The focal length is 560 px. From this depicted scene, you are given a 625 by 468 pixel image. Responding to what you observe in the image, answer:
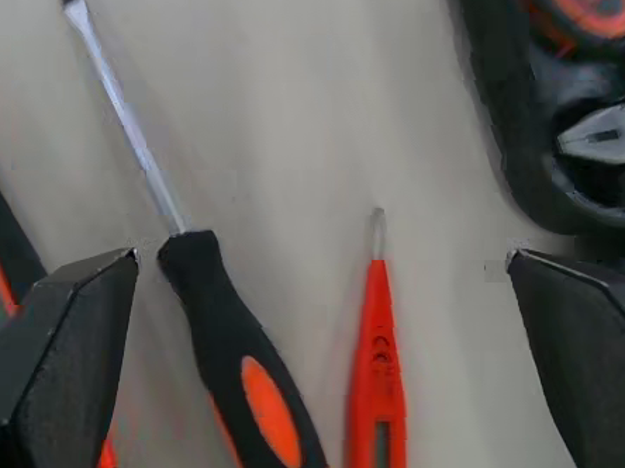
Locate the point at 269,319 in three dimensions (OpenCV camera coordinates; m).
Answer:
(-0.014, 0.028, 0.181)

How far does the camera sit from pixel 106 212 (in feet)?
0.562

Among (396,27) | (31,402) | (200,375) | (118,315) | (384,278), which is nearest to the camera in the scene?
(31,402)

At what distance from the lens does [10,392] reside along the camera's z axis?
0.058m

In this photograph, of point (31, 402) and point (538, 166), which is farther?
point (538, 166)

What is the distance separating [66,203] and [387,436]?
0.402 feet

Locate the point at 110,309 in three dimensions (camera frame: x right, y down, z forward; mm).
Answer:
(-32, 12, 87)

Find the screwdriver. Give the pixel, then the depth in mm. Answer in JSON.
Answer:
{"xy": [204, 295], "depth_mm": 164}

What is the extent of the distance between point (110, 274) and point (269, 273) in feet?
0.326

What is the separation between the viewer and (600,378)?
0.253 feet

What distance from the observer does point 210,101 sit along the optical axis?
19.5 cm

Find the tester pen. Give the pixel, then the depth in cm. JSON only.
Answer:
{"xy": [373, 394], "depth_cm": 17.6}

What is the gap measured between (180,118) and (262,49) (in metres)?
0.045

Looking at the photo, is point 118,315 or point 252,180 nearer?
point 118,315

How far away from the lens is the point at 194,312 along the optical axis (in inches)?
6.43

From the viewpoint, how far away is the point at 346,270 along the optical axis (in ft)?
0.637

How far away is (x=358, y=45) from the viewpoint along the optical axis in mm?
225

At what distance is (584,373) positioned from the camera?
81 millimetres
